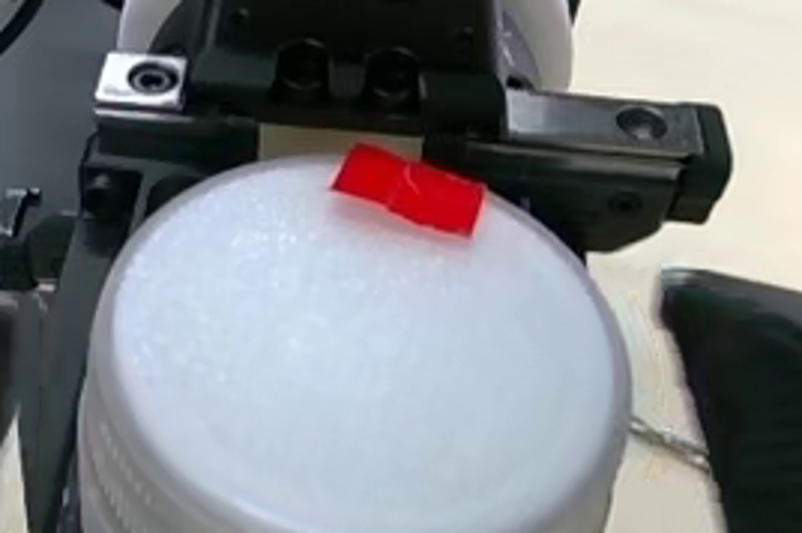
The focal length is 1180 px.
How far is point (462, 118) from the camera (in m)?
0.128
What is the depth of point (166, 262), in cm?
9.2
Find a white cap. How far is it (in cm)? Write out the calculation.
Location: (354, 435)
Edge pixels: (87, 392), (602, 518)
Apparent size = √((602 - 87)² + (518 - 392)²) = 530 px
Real size ≈ 3.8 cm
Depth = focal length · real size / apparent size = 1180 · 3.8 / 530 = 8.5 cm
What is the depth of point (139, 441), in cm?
8.1
